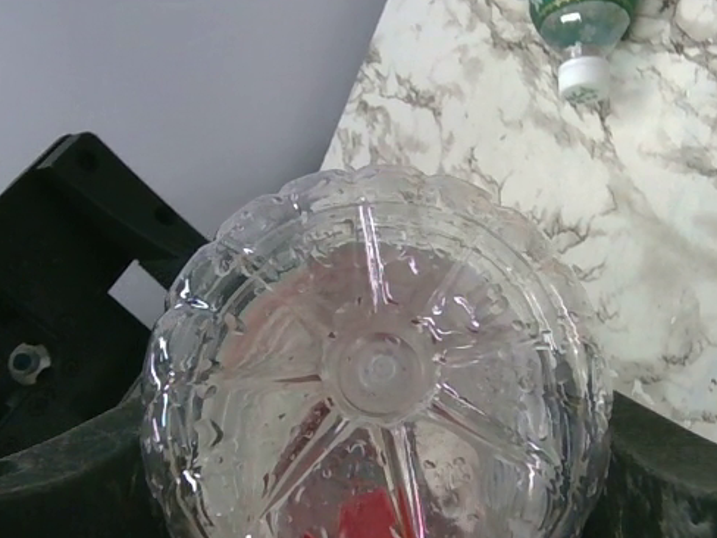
Does the spot at 639,153 appear deeper in the image than the spot at 363,499?
(A) No
(B) Yes

(B)

Which is further off, the spot at 589,24 or the spot at 122,340?
(A) the spot at 122,340
(B) the spot at 589,24

(B)

Tell me which of the spot at 300,444 and the spot at 585,74 sits nearer to the lens.
(A) the spot at 300,444
(B) the spot at 585,74

(A)

What is the depth value of the spot at 257,150?
(A) 124.1 cm
(B) 47.1 cm
(C) 76.4 cm

(C)

Measure the spot at 122,340 to the spot at 639,153, straight line.
(A) 5.0 cm
(B) 9.0 cm
(C) 29.9 cm
(D) 16.4 cm

(C)

